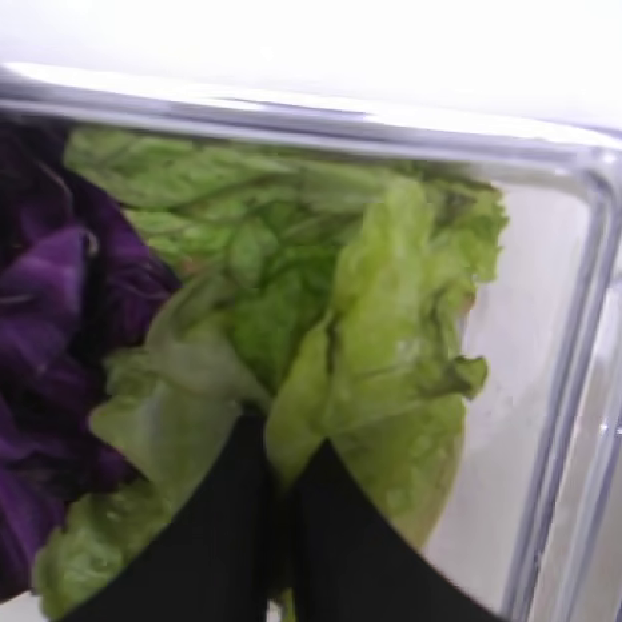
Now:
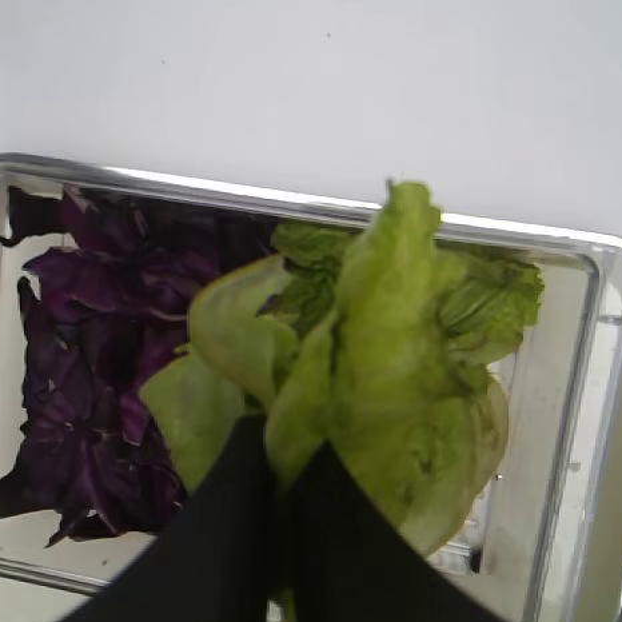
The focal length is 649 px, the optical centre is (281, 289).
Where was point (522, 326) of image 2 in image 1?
[474, 283]
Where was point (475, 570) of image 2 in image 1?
hidden
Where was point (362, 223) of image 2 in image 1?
[213, 128]
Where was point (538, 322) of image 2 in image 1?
[498, 276]
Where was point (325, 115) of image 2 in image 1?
out of view
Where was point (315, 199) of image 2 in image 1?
[134, 89]
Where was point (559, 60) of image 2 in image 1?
out of view
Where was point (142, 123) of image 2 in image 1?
out of view
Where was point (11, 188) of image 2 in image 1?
out of view
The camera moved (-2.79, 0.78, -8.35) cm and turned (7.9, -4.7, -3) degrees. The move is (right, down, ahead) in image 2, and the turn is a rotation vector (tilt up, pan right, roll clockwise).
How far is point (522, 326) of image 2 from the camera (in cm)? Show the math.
In image 1: (474, 283)
Lens distortion: small
With the camera's turn undone = (474, 283) rotated by (-7.9, 4.7, 3) degrees = (533, 386)
Shift in y = 386 - 326 = 60 px
Pixels from centre = 386 - 289 = 97 px
Depth = (focal length * move down - pixels from centre * move ahead) / shift = (649 * 0.78 - 97 * (-8.35)) / 60 = (506.22 - (-809.95)) / 60 = 1316.17 / 60 = 21.9 cm
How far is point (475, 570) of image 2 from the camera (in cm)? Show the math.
In image 1: hidden, so can't triangulate
Depth: about 24.8 cm
